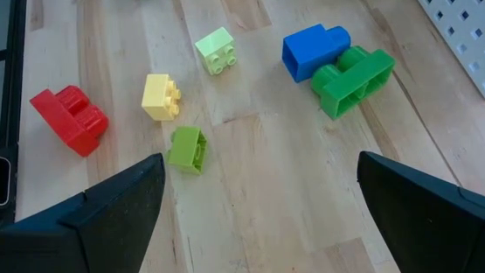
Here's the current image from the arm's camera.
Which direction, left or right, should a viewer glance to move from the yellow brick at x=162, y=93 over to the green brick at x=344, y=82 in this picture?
right
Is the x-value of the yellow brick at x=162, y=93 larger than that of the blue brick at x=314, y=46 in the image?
no
